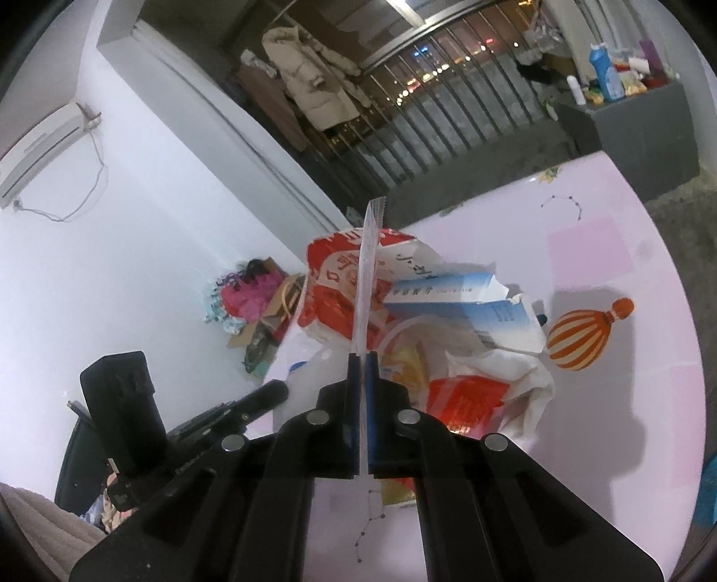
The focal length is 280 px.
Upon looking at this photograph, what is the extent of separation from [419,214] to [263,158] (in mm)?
1033

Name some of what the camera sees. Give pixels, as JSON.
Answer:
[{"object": "film", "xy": [369, 269]}, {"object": "grey cabinet", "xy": [629, 130]}]

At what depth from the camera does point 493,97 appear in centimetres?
151.7

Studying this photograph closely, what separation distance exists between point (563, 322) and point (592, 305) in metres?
0.035

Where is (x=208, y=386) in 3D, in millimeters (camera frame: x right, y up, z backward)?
(-880, -552, -1377)

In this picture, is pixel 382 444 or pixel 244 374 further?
pixel 244 374

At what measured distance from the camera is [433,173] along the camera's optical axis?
2.071 m

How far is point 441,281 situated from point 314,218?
1316 millimetres

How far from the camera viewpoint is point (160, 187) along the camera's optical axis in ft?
3.815

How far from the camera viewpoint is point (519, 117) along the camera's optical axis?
1.533m

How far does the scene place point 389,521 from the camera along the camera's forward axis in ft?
0.615

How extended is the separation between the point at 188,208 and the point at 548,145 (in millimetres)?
2105

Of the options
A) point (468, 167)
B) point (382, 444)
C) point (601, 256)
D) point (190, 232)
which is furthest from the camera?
point (468, 167)

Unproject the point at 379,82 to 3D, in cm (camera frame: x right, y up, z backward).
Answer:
(15.1, 163.2, -170.8)

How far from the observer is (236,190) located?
1.164 m

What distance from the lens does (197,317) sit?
140.2 cm

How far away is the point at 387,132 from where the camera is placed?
2026 millimetres

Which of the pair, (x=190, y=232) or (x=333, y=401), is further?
(x=190, y=232)
